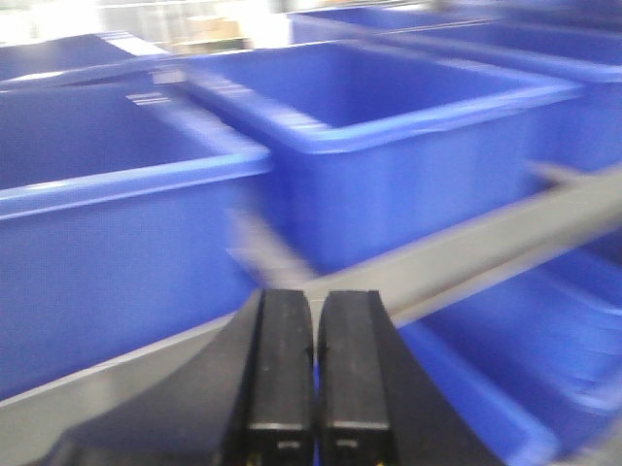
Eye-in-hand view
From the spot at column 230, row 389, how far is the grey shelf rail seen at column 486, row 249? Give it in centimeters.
58 cm.
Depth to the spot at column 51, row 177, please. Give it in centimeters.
67 cm.
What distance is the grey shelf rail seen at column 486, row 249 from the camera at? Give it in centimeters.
60 cm.
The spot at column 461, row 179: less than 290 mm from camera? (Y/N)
N.
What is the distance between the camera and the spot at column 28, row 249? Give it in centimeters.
34 cm.
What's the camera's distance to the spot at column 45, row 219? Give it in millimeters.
346 mm.
